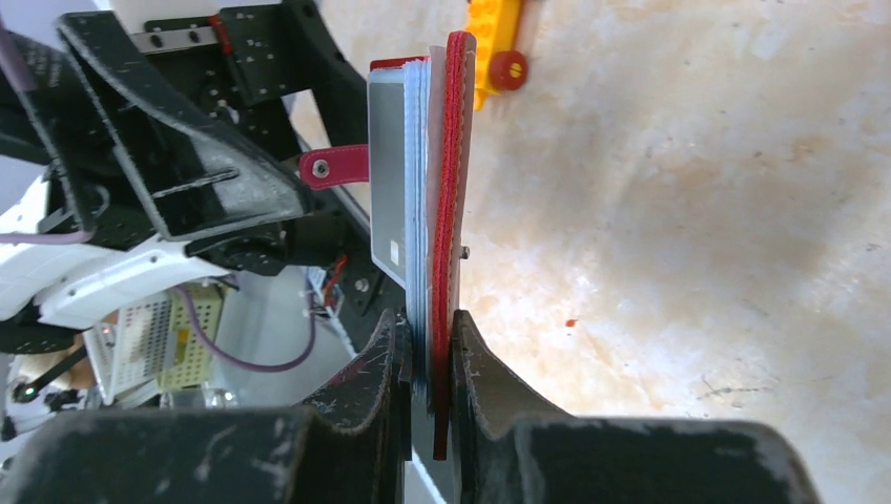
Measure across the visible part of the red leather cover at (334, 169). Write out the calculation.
True span ≈ 1.4 cm
Endpoints: (331, 147), (337, 185)
Span in pixels = √((337 - 331)² + (185 - 147)²) = 38 px
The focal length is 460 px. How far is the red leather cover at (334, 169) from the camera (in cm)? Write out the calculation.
Depth = focal length × true span / span in pixels = 460 × 1.4 / 38 = 16.9 cm
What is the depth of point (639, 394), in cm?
25.4
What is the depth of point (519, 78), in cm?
32.0
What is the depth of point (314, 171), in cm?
17.1
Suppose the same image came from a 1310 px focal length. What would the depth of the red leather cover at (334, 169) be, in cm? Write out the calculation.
Depth = focal length × true span / span in pixels = 1310 × 1.4 / 38 = 48.3 cm
